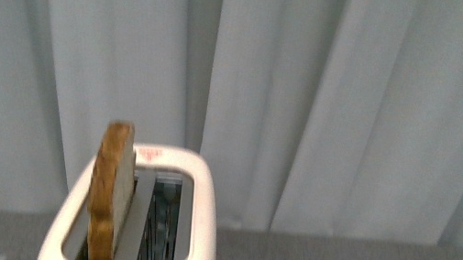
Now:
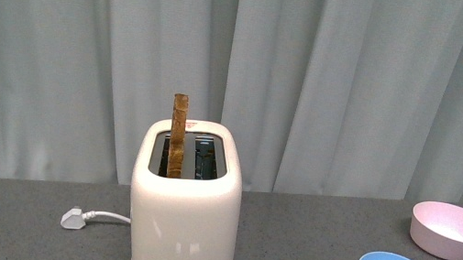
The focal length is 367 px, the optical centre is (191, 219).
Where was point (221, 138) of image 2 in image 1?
[192, 180]
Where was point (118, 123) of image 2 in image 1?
[67, 139]
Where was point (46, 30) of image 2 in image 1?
out of view
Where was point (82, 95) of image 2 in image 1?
[15, 102]
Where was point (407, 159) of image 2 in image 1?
[447, 197]
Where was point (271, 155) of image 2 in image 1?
[269, 185]
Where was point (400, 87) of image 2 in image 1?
[448, 104]
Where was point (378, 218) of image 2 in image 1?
out of view
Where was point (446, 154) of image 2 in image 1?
out of view
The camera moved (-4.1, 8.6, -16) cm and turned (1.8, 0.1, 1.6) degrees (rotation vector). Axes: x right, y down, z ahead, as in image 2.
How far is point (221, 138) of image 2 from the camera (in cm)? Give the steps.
Same point in image 1: (192, 180)
Lens distortion: small
Without the rotation = (192, 180) rotated by (-1.8, -0.1, -1.6) degrees = (190, 192)
Shift in y = 192 - 138 = 54 px
Pixels from centre = 192 - 219 = -27 px
Depth = (focal length * move down - pixels from centre * move ahead) / shift = (367 * 8.6 - (-27) * (-16)) / 54 = (3156.2 - 432) / 54 = 2724.2 / 54 = 50.4 cm
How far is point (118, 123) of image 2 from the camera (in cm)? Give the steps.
Same point in image 1: (67, 139)
Lens distortion: small
Without the rotation = (67, 139) rotated by (-1.8, -0.1, -1.6) degrees = (65, 154)
Shift in x = 65 - 118 = -53 px
Pixels from centre = 65 - 191 = -126 px
Depth = (focal length * move right - pixels from centre * move ahead) / shift = (367 * (-4.1) - (-126) * (-16)) / (-53) = (-1504.7 - 2016) / (-53) = -3520.7 / (-53) = 66.4 cm
